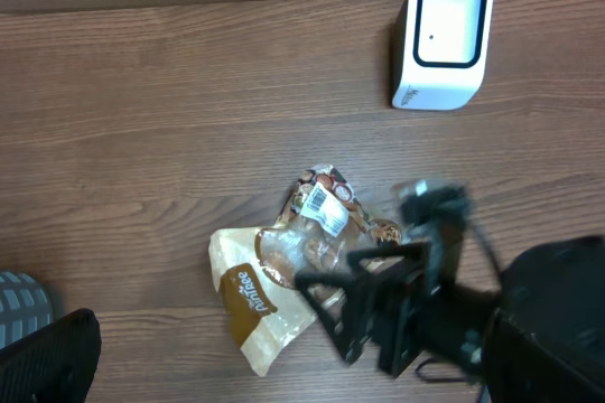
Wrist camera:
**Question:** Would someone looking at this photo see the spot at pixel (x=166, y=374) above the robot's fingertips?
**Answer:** no

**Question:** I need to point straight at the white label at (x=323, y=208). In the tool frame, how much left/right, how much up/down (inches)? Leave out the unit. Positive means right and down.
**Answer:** (1.5, 3.9)

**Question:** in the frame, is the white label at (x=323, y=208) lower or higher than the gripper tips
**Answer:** higher

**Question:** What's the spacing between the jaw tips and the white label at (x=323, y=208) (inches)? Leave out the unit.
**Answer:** 11.3

